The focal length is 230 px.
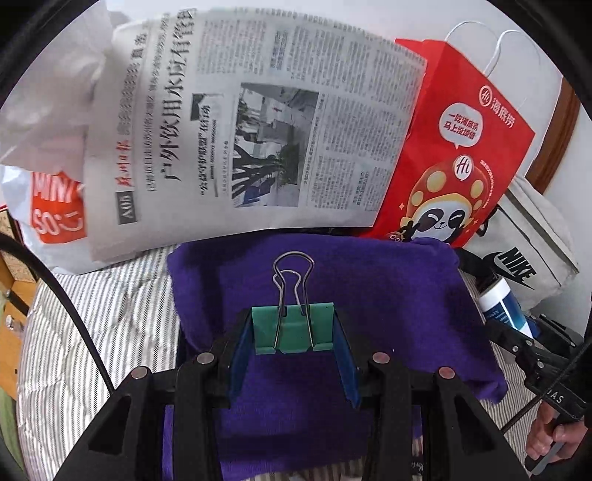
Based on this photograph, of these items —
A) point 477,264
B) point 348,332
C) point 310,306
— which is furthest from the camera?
point 477,264

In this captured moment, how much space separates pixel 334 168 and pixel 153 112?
0.513 ft

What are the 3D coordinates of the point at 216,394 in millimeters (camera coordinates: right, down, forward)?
(-24, 44, 61)

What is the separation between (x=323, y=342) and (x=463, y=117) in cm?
25.1

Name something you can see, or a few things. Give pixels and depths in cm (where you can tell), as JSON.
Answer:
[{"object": "purple cloth", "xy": [370, 296], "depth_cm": 23.9}, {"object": "green binder clip", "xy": [292, 328], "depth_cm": 10.8}, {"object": "bottle", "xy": [503, 302]}, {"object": "folded newspaper", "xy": [241, 130], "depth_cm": 15.1}, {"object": "striped bed cover", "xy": [93, 315]}, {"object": "white plastic shopping bag", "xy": [44, 148]}]

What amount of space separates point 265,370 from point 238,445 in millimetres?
70

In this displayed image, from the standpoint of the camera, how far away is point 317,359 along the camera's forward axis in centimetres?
18.5

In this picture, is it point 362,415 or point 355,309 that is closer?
point 362,415

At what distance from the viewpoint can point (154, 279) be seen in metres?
0.210

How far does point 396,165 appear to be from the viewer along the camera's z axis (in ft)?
0.646

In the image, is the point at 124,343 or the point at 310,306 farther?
the point at 124,343

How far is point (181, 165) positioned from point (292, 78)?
4.11 inches

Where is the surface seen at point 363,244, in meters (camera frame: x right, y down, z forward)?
(0.082, -0.014, 0.248)

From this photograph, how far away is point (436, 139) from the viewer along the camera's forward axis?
17.5 centimetres

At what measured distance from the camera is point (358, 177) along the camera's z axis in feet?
0.648

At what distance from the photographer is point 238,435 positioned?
0.130m

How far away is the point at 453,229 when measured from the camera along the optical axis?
27.8 centimetres

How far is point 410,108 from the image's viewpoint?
0.505 ft
